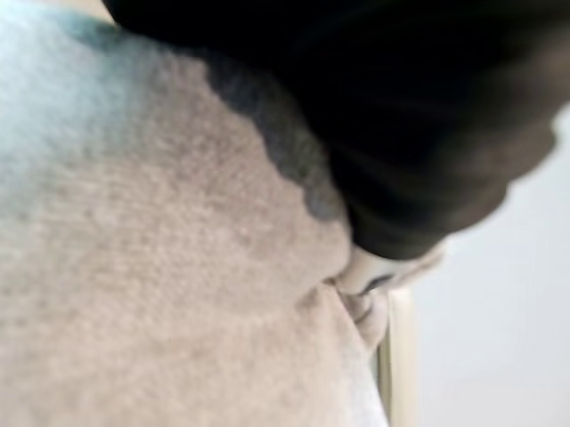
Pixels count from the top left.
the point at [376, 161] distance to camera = 0.06 meters
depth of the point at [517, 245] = 0.59 meters
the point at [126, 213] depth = 0.07 meters
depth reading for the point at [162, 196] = 0.07 meters
